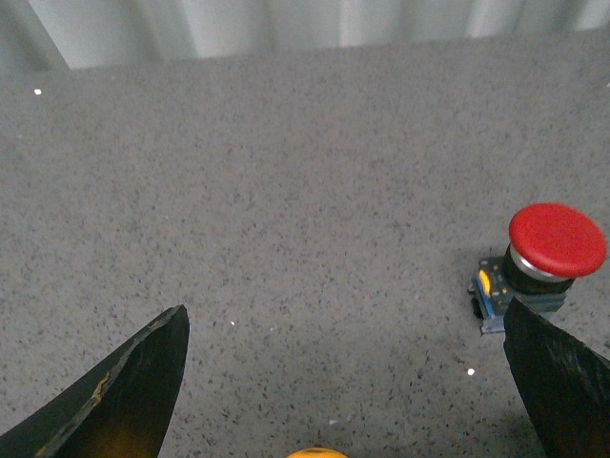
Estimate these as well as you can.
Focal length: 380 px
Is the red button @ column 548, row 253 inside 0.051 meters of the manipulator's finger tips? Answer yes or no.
No.
